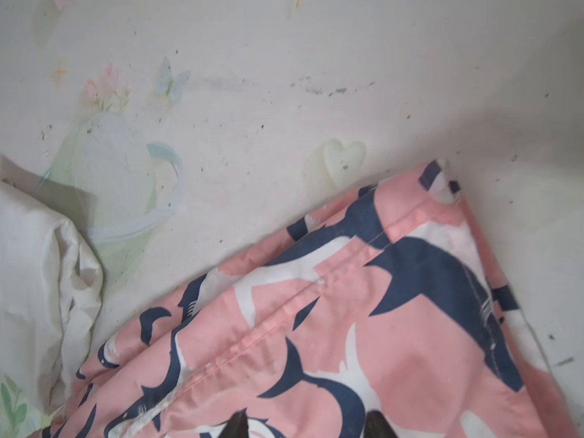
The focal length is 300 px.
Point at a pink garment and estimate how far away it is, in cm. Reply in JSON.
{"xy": [365, 313], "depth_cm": 18.7}
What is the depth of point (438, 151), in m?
0.197
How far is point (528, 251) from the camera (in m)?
0.179
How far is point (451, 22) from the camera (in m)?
0.192
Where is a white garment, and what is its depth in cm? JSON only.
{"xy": [30, 271], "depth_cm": 35.7}
